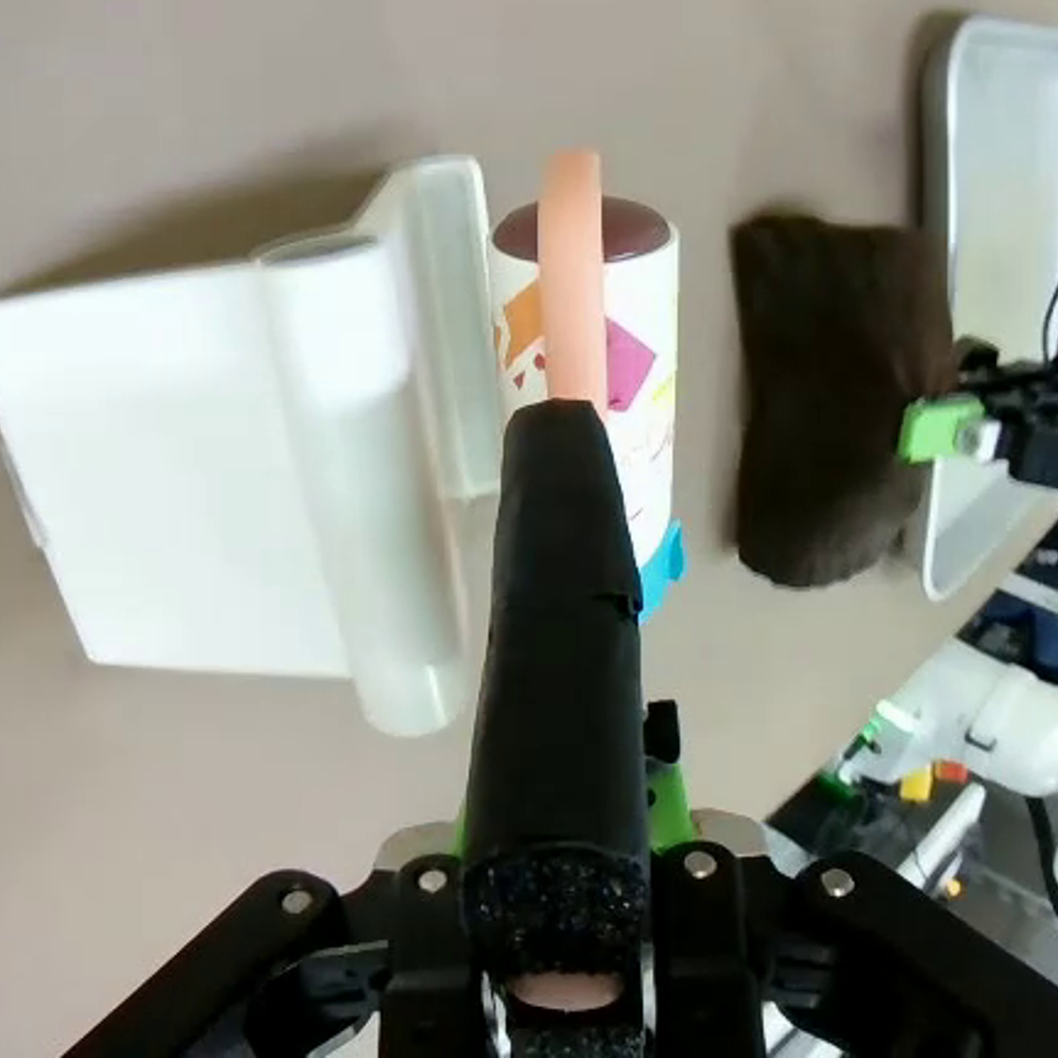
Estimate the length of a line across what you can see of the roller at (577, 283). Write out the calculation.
Real size ≈ 1.2 cm
Endpoints: (538, 285), (602, 282)
Size in pixels = √((602 − 538)² + (285 − 282)²) = 64 px
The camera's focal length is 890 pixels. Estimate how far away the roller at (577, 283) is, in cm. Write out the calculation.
Depth = focal length × real size ÷ size in pixels = 890 × 1.2 ÷ 64 = 16.7 cm
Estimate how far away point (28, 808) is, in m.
0.233
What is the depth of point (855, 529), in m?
0.370
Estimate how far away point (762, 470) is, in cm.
37.9
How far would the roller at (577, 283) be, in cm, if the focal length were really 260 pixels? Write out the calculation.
Depth = focal length × real size ÷ size in pixels = 260 × 1.2 ÷ 64 = 4.9 cm
